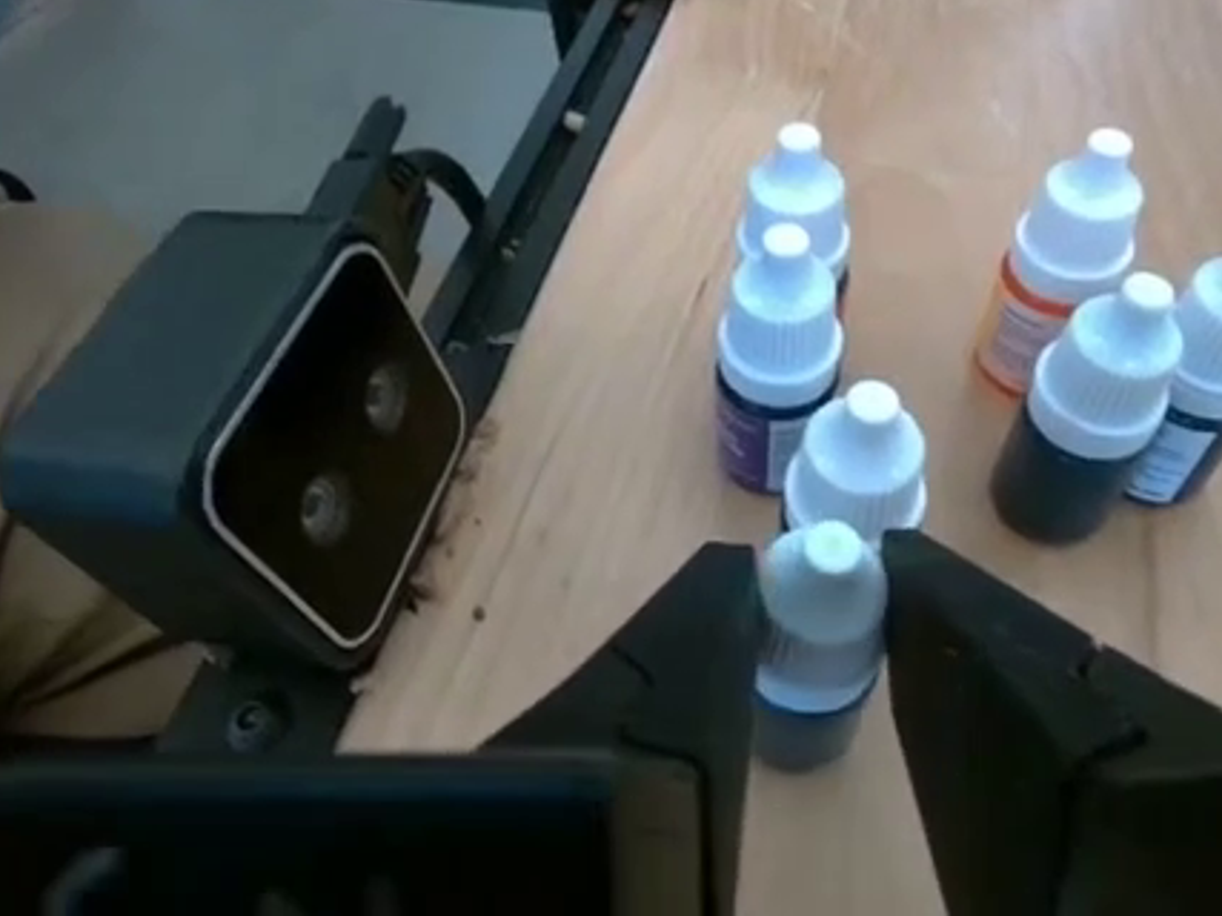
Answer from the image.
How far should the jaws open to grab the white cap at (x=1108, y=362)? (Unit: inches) Looks like 0.6 inches.
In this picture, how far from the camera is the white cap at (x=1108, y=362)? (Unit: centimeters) Estimated at 11.6 centimeters.
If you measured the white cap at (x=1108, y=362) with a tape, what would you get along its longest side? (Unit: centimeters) Roughly 2.5 centimeters at its longest.
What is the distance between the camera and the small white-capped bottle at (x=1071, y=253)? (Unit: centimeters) I'd estimate 13.7 centimeters.
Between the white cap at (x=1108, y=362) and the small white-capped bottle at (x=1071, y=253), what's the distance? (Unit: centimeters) I get 2.7 centimeters.
